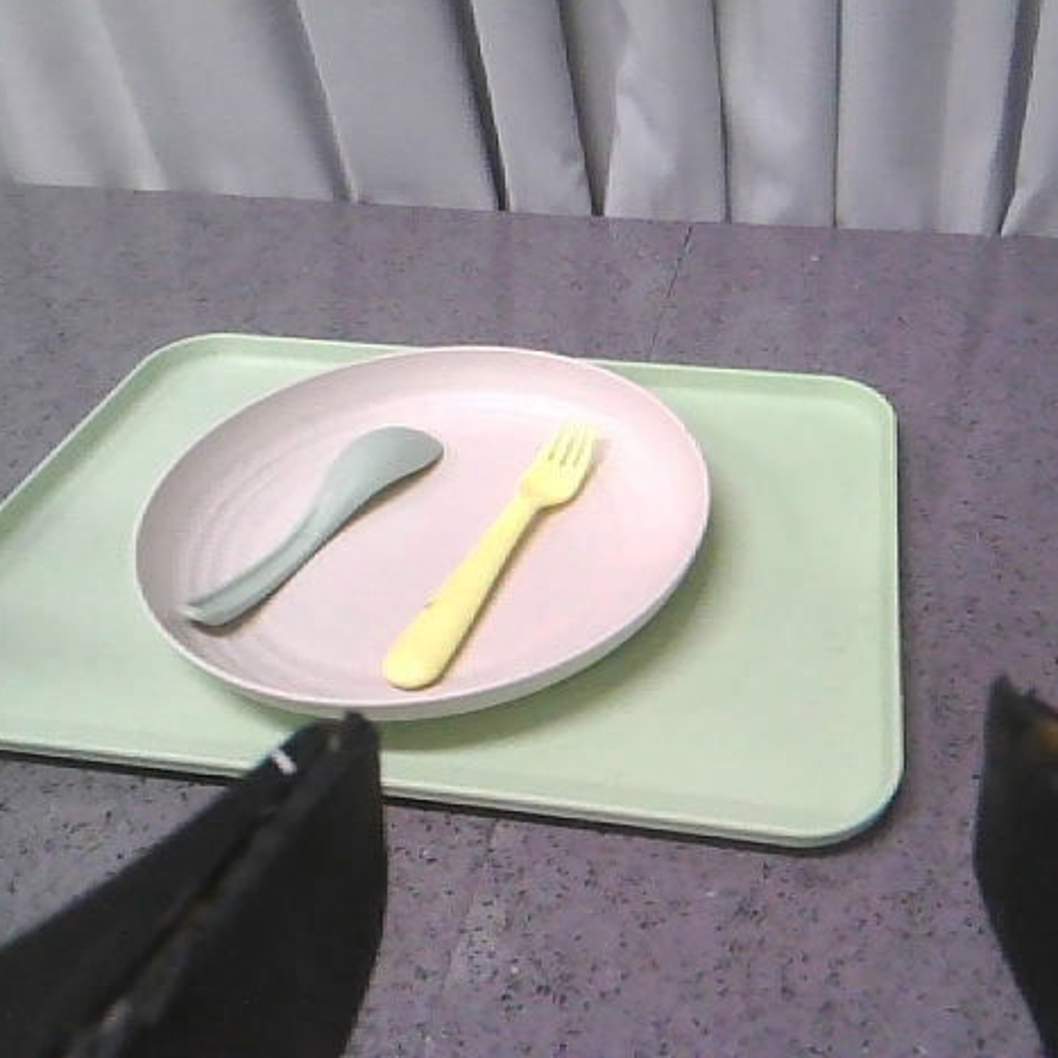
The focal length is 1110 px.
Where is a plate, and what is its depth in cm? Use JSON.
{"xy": [606, 558], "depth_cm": 45.9}
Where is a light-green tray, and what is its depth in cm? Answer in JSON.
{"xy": [741, 719], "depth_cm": 39.0}
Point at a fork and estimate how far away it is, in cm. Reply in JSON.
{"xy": [420, 655], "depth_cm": 41.0}
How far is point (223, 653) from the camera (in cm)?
41.3
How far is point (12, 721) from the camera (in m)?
0.397
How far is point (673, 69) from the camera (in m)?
0.670
